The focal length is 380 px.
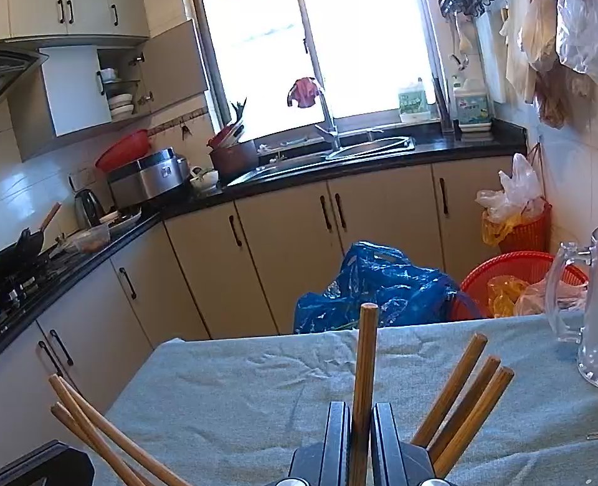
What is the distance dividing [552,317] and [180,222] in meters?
1.47

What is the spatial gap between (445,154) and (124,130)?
5.805ft

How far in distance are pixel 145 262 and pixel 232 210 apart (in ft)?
1.32

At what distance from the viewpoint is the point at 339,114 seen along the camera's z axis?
1879 millimetres

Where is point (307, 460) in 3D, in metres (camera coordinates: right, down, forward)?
(0.001, 0.054, 0.085)

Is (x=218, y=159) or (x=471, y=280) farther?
(x=218, y=159)

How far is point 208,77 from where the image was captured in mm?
1915

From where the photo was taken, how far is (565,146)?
2.555 feet

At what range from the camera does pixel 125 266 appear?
1332 millimetres

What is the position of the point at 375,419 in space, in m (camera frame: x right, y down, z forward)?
(0.022, 0.052, 0.103)

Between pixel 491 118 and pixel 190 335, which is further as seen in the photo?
pixel 190 335

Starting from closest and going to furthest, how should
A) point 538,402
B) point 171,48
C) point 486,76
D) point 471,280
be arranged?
1. point 538,402
2. point 471,280
3. point 486,76
4. point 171,48

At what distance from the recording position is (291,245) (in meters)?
1.48

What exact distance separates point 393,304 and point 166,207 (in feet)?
4.07

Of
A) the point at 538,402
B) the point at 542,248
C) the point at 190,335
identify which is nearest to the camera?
the point at 538,402

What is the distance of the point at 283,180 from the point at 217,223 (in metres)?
0.33

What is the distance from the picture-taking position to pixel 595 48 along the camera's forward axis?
362 millimetres

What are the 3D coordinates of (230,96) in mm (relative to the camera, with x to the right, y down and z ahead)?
(-394, -818, 1991)

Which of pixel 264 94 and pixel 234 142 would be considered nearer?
pixel 234 142

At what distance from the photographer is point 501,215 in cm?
99.4

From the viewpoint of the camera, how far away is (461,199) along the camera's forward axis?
1.25 meters

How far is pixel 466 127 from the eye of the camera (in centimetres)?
152.2

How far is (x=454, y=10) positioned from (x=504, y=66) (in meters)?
0.42
